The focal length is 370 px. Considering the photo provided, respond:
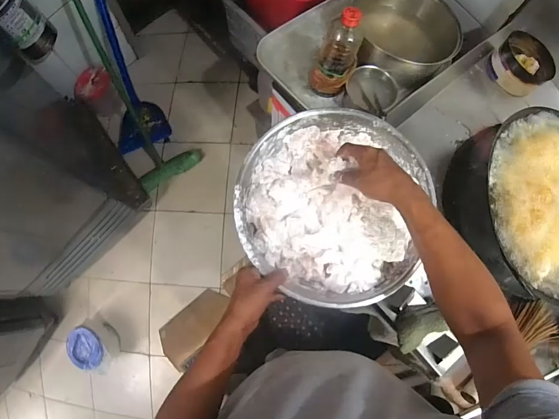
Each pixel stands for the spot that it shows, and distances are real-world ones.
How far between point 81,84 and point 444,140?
1.35m

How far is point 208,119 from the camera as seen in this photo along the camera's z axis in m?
1.53

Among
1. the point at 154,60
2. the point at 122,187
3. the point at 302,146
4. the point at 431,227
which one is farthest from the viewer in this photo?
the point at 154,60

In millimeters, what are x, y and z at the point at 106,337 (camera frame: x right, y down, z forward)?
(-659, 459, 1201)

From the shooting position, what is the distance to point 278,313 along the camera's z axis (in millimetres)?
1419

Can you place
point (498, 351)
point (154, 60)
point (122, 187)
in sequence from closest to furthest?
point (498, 351) → point (122, 187) → point (154, 60)

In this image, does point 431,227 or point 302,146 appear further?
point 302,146

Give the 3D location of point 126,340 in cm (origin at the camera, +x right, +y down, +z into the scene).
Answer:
(-63.3, 51.4, 132.9)

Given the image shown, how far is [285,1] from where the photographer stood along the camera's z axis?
983 millimetres

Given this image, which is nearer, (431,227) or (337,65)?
(431,227)

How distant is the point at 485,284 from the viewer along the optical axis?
0.39m

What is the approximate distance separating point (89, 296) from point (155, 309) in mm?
312

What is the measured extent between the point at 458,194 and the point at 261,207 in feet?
1.45

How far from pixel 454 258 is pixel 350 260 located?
0.22 metres

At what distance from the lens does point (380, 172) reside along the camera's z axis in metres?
0.51

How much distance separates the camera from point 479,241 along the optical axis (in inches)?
26.77

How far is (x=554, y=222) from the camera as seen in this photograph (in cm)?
59.5

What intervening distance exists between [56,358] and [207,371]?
1274 mm

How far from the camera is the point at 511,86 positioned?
79.3cm

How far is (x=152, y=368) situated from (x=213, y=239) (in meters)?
0.59

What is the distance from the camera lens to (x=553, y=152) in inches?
24.34

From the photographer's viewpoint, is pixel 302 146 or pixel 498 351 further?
pixel 302 146

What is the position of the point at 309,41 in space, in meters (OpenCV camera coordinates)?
(0.064, -0.422, 0.849)
